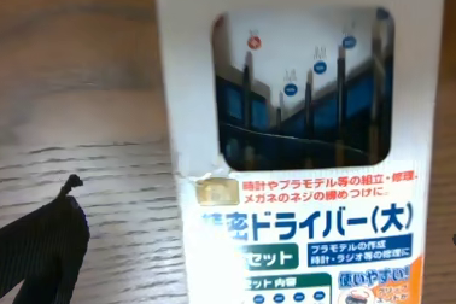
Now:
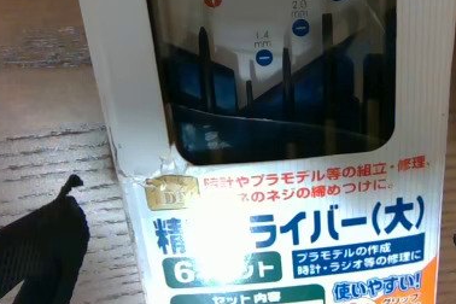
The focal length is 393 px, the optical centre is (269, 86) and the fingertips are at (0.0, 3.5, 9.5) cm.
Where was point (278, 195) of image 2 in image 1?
[299, 197]
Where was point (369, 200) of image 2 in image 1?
[370, 204]
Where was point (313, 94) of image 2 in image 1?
[328, 119]
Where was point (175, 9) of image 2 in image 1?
[224, 50]
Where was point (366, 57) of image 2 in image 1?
[370, 92]
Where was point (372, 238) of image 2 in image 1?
[371, 235]
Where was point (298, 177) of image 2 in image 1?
[316, 183]
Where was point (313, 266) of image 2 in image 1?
[323, 256]
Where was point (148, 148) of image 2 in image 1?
[202, 156]
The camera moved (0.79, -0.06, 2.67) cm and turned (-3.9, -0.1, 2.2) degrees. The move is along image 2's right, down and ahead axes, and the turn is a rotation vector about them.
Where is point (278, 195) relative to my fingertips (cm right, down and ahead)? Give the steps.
Match in image 1: (299, 197)
Lens distortion: small
Corrected for the turn = (299, 197) rotated by (3.9, 0.1, -2.2) degrees = (303, 167)
Shift in y = 167 - 195 = -28 px
Pixels from centre = 167 - 86 = 81 px
Depth = (focal length * move down - pixels from centre * move ahead) / shift = (393 * (-0.06) - 81 * 2.67) / (-28) = (-23.58 - 216.27) / (-28) = -239.85 / (-28) = 8.6 cm
Right of the camera = (x - centre x) * depth / focal length = (278 - 269) * 8.6 / 393 = 0.2 cm
Down from the camera = (y - centre y) * depth / focal length = (195 - 86) * 8.6 / 393 = 2.4 cm
Offset = (right, down, depth) - fingertips = (0.2, 2.4, 8.6) - (0.0, 3.5, 9.5) = (0.2, -1.1, -0.9) cm
Is that point where the fingertips would close? maybe
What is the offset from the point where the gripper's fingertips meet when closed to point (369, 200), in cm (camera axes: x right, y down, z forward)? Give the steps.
Match in image 1: (370, 204)
Lens distortion: small
Corrected for the turn = (370, 204) rotated by (3.9, 0.1, -2.2) degrees = (373, 172)
Shift in y = 172 - 200 = -28 px
Pixels from centre = 172 - 86 = 86 px
Depth = (focal length * move down - pixels from centre * move ahead) / shift = (393 * (-0.06) - 86 * 2.67) / (-28) = (-23.58 - 229.62) / (-28) = -253.2 / (-28) = 9.0 cm
Right of the camera = (x - centre x) * depth / focal length = (369 - 269) * 9.0 / 393 = 2.3 cm
Down from the camera = (y - centre y) * depth / focal length = (200 - 86) * 9.0 / 393 = 2.6 cm
Offset = (right, down, depth) - fingertips = (2.3, 2.6, 9.0) - (0.0, 3.5, 9.5) = (2.3, -0.9, -0.5) cm
Is that point where the fingertips would close? maybe
